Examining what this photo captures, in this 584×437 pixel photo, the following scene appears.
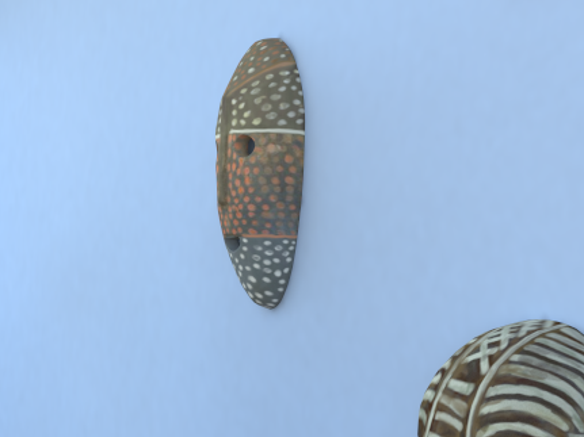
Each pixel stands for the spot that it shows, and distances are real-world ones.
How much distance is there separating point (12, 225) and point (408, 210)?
2.09m

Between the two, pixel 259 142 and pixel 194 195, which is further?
pixel 194 195

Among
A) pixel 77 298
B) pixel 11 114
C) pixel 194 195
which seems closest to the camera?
pixel 194 195

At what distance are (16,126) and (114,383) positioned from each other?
1.10 meters

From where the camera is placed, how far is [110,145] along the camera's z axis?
123 inches

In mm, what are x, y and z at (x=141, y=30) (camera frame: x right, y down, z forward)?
(-372, -466, 2970)

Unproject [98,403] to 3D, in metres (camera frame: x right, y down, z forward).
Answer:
(-0.51, 0.48, 3.14)

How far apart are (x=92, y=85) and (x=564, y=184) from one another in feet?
6.01

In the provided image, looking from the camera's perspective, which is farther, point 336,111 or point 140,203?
point 140,203

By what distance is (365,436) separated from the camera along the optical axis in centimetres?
209

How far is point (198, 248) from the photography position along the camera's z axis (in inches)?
105

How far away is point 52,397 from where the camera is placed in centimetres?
344

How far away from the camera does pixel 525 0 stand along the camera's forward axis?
177cm

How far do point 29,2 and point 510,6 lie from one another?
2.26m

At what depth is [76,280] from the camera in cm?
330

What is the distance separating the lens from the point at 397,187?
2028 mm

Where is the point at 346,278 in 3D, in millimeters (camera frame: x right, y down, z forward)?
(97, 107, 2157)

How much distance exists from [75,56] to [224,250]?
106 cm

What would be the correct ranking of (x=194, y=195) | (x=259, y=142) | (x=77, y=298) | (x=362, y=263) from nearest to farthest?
(x=362, y=263) → (x=259, y=142) → (x=194, y=195) → (x=77, y=298)

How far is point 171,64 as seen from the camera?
2815 mm

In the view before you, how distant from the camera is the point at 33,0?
3.68 m

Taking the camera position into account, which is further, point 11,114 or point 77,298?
point 11,114

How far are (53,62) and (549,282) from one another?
2.16m
